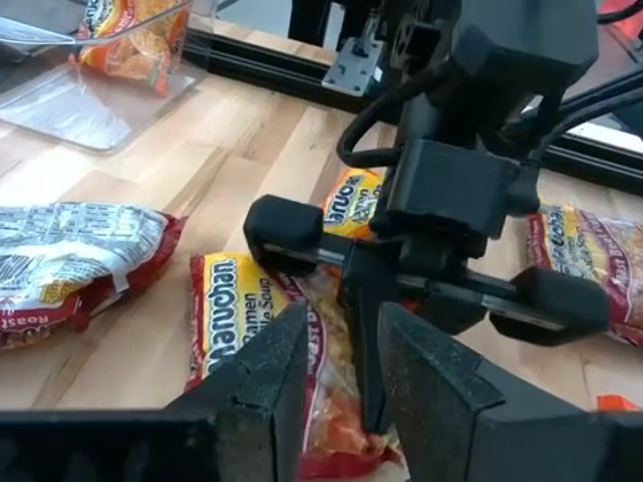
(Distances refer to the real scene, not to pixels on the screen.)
**how far apart the spot at pixel 212,32 and the spot at pixel 133,150
Reply in plain English.**
Best guess: 0.208 m.

**The spot at pixel 312,42 vs the spot at pixel 63,418: is the first one farther from the camera? True or false?**
True

**How much distance separates the camera from the spot at pixel 212,32? Reply in plain English.**
I'd say 0.502 m.

**For this image, determine the depth of the spot at pixel 184,135. Reply in plain English.**
Depth: 0.412 m.

**The spot at pixel 213,71: less than 1 m from camera? True or false?**
True

**In terms of distance to the camera, which is greater: the spot at pixel 133,150 or the spot at pixel 34,398? Reply in plain English.**
My answer is the spot at pixel 133,150.

